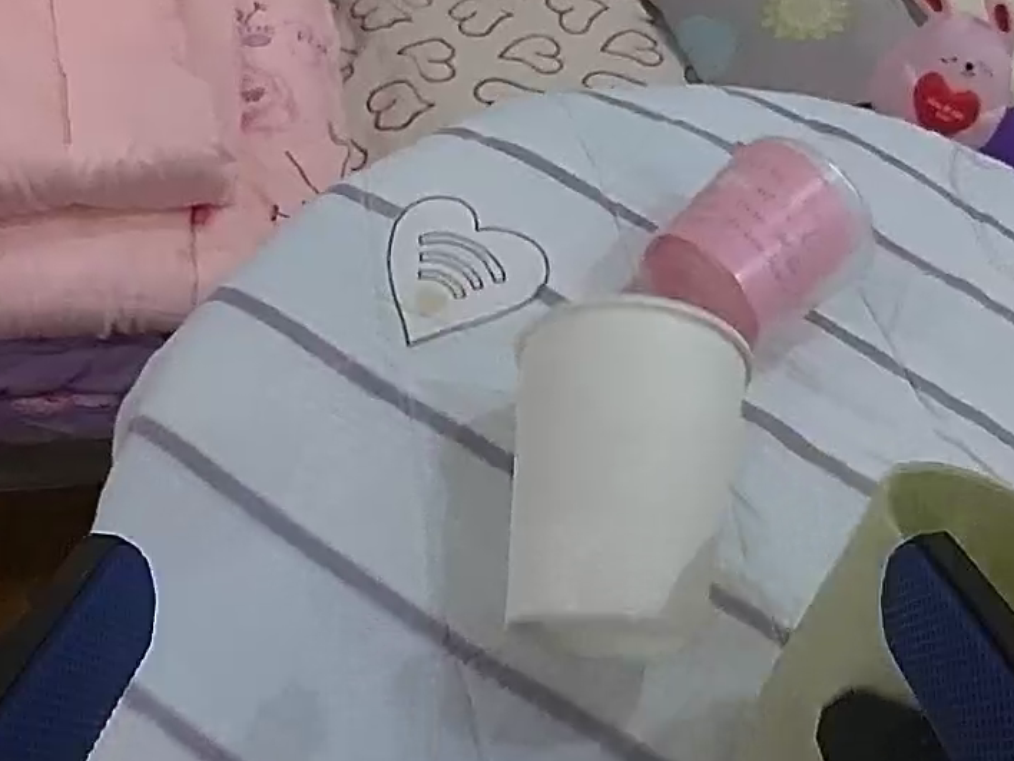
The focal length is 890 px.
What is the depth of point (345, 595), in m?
0.24
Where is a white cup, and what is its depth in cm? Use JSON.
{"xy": [630, 387], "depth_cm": 23.3}
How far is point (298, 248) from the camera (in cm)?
32.9
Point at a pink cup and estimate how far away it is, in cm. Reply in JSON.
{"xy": [774, 227], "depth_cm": 29.6}
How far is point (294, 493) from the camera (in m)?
0.26
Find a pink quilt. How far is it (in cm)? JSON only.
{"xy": [105, 96], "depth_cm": 64.7}
